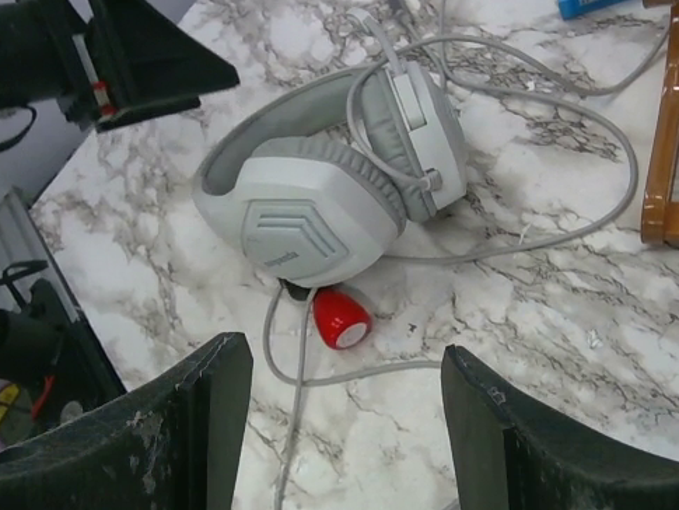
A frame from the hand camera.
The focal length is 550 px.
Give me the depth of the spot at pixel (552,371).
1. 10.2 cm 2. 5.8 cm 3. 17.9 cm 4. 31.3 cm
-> 4. 31.3 cm
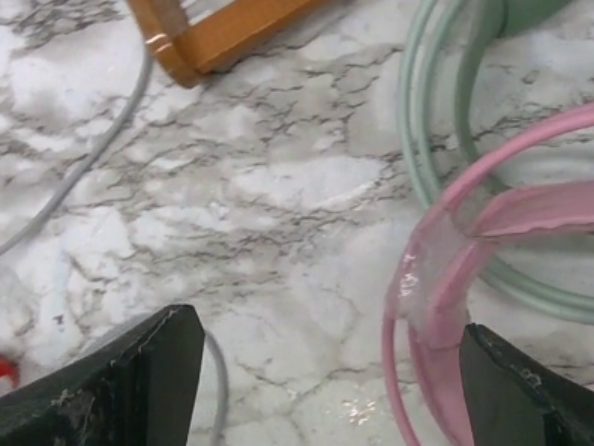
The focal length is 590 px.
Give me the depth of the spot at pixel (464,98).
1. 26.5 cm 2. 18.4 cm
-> 1. 26.5 cm
